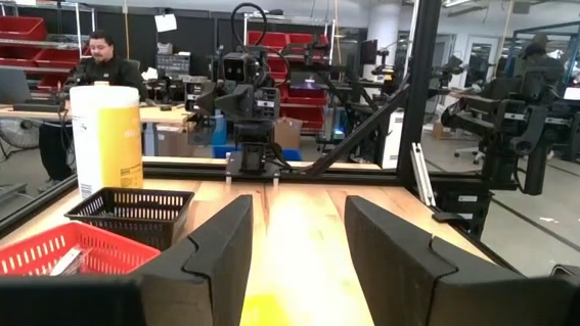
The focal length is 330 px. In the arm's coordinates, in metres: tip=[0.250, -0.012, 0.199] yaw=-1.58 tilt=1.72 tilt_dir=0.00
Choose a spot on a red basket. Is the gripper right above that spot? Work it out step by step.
Red basket: at (43, 248)
Going straight down, the gripper lands: below the picture
Gap right in the picture ≈ -0.267 m
Gap up in the picture ≈ 0.252 m
Picture right, in the arm's axes = (cos(yaw), sin(yaw)) = (cos(-1.58), sin(-1.58)) = (-0.009, -1.000)
Picture up, in the arm's axes = (-sin(yaw), cos(yaw)) = (1.000, -0.009)
Move = gap right × picture right + gap up × picture up = -0.267 × (-0.009, -1.000) + 0.252 × (1.000, -0.009) = (0.254, 0.265) m
Target = tip + move = (0.250, -0.012) + (0.254, 0.265) = (0.504, 0.253) m
Distance to move = √(0.254² + 0.265²) = 0.367 m
Lined up (within 0.02 m)? 0.367 ≥ 0.02, so no
